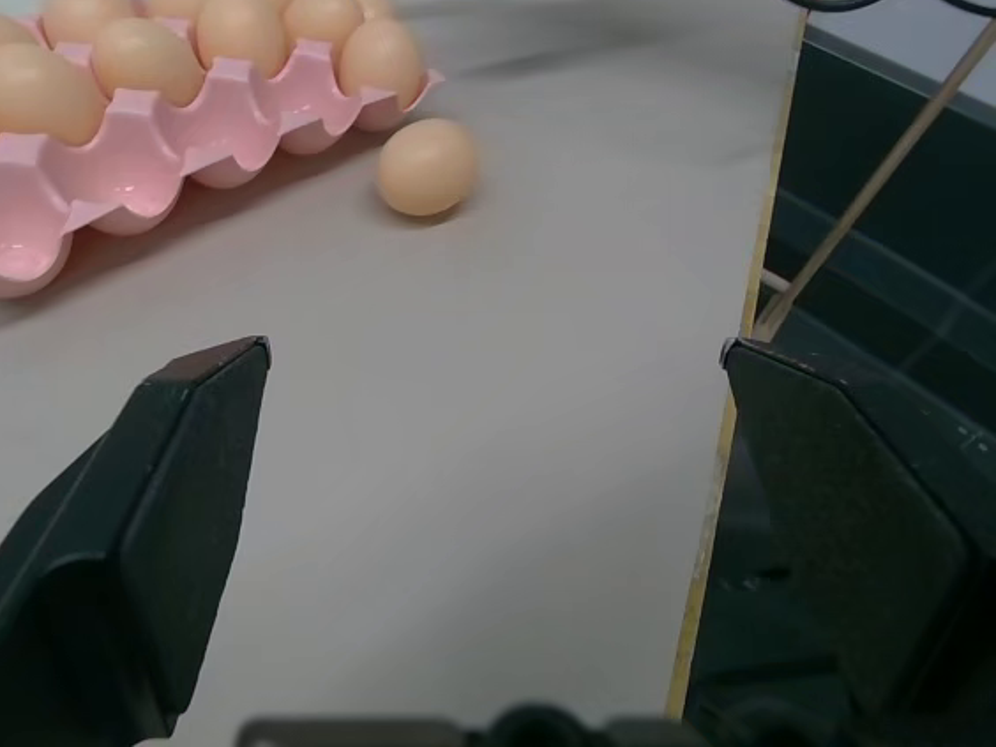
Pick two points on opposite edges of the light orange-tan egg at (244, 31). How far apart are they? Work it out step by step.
Real size ≈ 4.0 cm
Opposite edges: (196, 23), (287, 39)
Apparent size = √((287 - 196)² + (39 - 23)²) = 92 px
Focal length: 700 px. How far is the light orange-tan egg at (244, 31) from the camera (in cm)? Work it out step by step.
Depth = focal length · real size / apparent size = 700 · 4.0 / 92 = 30.4 cm
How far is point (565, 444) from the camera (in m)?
0.234
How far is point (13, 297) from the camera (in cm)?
24.2
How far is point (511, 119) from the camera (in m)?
0.367
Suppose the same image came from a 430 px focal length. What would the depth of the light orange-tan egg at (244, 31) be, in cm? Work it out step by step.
Depth = focal length · real size / apparent size = 430 · 4.0 / 92 = 18.7 cm
